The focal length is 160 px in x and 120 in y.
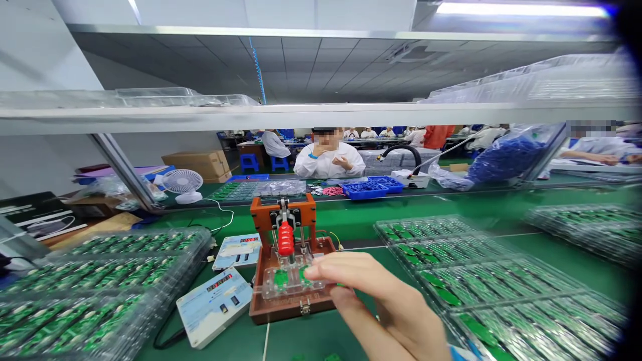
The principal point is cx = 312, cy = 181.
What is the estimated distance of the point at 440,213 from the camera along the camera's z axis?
1139 millimetres

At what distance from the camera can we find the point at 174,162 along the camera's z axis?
6.297 ft

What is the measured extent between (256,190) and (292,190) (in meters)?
0.203

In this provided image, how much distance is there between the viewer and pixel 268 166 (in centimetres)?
418.1

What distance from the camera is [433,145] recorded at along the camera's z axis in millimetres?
3728

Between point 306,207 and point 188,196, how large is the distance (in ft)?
2.807

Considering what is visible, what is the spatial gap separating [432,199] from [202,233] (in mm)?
1317

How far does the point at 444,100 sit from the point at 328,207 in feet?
2.762

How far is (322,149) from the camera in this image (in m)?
1.067

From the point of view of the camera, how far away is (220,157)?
7.292 ft

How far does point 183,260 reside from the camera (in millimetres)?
394

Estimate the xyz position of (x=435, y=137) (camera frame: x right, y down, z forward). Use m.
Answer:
(2.718, -1.274, 3.467)

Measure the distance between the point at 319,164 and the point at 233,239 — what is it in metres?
0.842

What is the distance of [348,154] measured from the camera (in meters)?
1.163

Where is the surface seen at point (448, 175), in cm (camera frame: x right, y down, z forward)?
(88.2, -4.5, 101.2)

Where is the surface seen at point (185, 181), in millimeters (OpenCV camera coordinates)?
(-636, 5, 788)

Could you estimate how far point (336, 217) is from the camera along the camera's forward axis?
1041 millimetres

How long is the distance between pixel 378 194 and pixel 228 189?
0.870 meters
